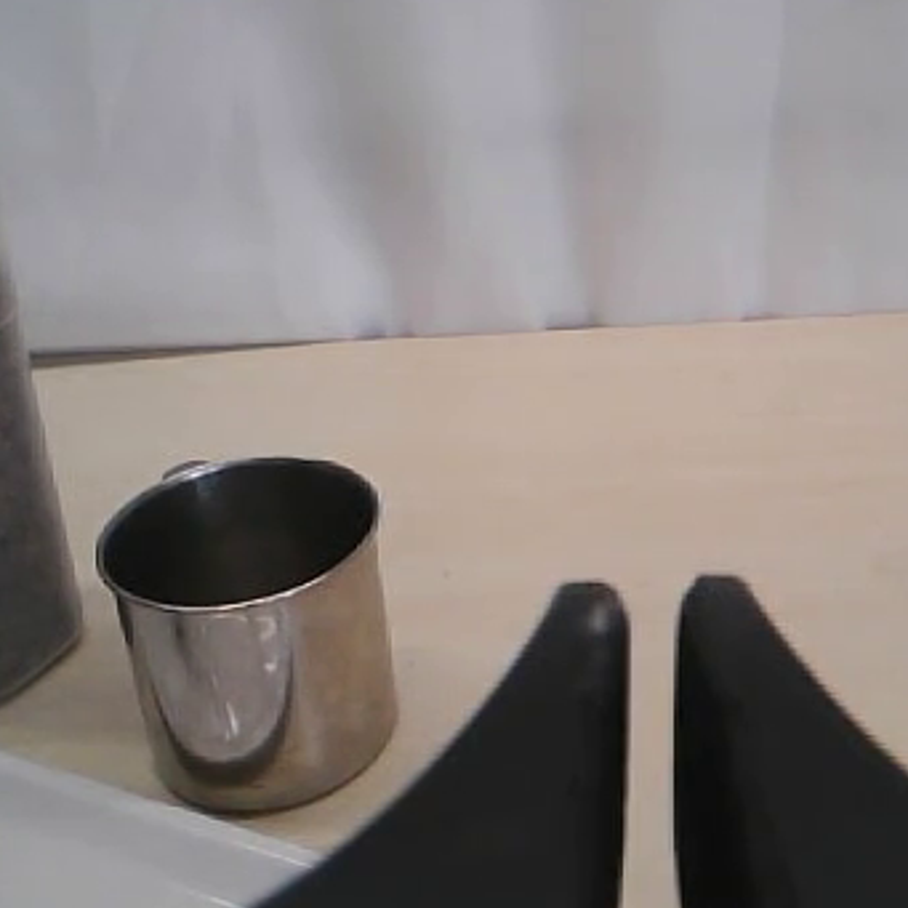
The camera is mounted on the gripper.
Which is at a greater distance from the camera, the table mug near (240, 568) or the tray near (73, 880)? table mug
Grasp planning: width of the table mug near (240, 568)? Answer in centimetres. 7.4
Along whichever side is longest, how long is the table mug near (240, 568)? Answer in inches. 4.4
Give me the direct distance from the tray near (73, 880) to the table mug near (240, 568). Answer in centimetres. 10.5
